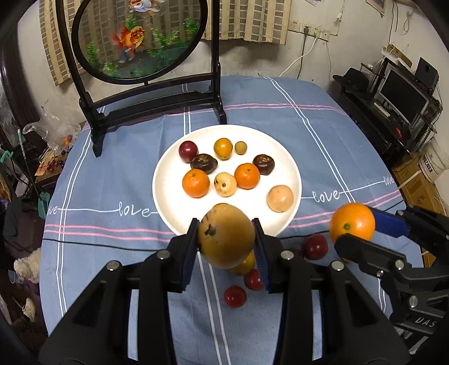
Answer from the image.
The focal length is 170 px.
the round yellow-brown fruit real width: 1.5 inches.
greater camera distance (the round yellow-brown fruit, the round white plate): The round white plate.
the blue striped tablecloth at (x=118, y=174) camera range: 12.3 inches.
